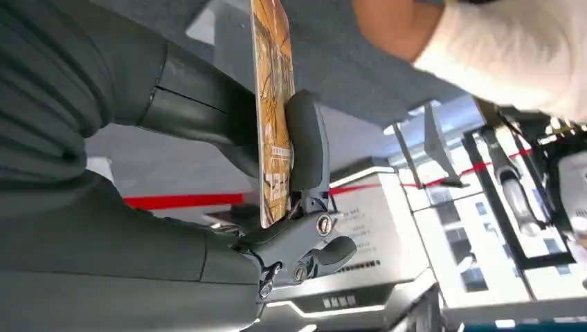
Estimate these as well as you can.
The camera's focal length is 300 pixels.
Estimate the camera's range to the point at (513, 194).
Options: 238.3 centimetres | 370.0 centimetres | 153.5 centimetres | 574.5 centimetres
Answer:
153.5 centimetres
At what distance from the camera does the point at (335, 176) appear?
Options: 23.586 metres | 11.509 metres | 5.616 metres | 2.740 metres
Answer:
5.616 metres
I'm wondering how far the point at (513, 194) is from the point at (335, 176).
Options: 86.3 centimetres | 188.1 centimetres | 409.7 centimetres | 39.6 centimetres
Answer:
409.7 centimetres
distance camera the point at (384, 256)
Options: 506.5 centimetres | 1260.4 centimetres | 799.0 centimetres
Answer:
506.5 centimetres
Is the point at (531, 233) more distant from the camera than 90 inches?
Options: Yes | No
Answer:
No
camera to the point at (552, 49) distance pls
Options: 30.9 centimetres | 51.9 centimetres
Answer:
51.9 centimetres
